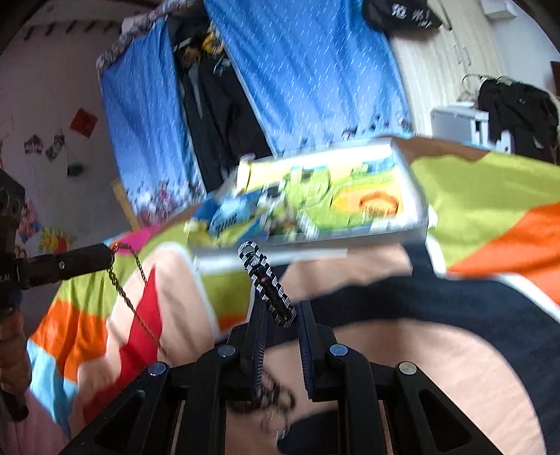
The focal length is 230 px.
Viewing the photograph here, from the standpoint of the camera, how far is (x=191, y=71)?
884 mm

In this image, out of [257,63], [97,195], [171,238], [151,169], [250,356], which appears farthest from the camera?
[97,195]

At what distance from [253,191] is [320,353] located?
414 millimetres

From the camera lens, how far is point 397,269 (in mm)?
238

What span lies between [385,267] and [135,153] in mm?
1441

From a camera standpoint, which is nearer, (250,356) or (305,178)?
(250,356)

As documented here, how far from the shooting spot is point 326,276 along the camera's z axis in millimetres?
265

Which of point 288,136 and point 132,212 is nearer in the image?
point 288,136

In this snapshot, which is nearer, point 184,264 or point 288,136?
point 184,264

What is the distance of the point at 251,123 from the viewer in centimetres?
102.8

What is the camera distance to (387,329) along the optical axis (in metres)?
0.191

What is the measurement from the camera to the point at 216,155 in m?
1.076

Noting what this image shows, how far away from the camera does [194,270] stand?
0.342 metres

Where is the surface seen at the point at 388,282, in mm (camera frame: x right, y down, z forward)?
(122, 59, 230)

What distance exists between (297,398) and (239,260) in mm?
198

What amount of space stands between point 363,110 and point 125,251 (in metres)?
0.999

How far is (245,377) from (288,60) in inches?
42.52

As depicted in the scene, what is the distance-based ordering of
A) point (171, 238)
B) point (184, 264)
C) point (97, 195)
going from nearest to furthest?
point (184, 264) < point (171, 238) < point (97, 195)

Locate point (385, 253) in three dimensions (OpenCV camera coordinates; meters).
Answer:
(0.131, 0.030, 0.259)

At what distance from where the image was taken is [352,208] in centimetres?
31.9

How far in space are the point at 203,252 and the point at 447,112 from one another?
0.957 metres

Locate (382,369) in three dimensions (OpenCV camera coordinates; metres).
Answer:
(0.037, 0.050, 0.064)

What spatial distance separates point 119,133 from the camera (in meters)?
1.086
